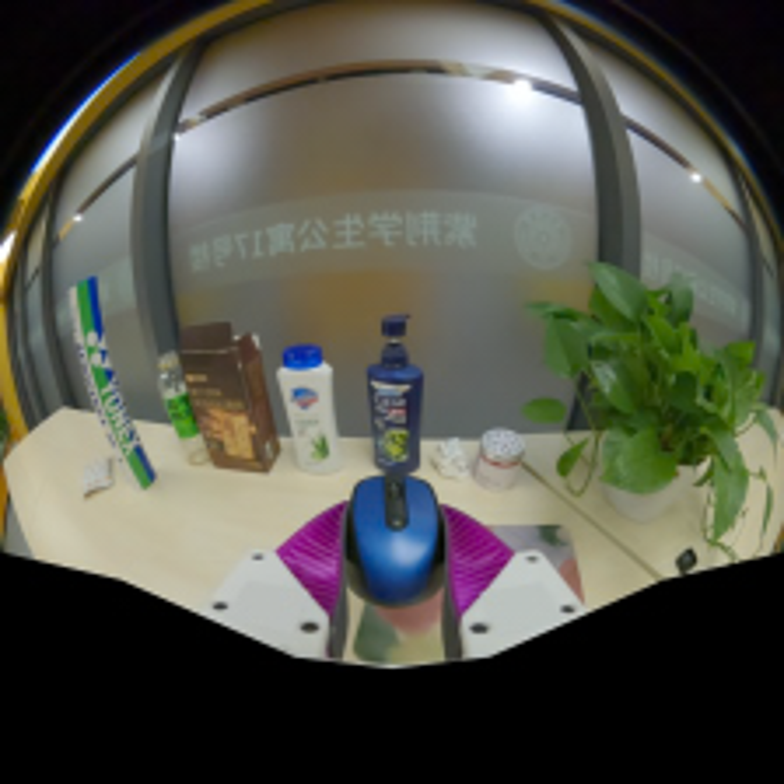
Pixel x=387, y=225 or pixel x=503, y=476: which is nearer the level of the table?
Pixel x=503, y=476 is lower.
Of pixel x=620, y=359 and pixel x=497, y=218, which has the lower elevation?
Pixel x=620, y=359 is lower.
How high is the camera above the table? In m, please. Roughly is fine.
The camera is at 0.33 m.
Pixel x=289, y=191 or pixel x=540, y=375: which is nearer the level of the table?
It's pixel x=540, y=375.
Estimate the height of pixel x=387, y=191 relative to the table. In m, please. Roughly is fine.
Its height is 0.44 m.
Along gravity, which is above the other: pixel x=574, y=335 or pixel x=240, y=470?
It's pixel x=574, y=335.
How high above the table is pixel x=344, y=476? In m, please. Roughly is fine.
It's 0.00 m up.
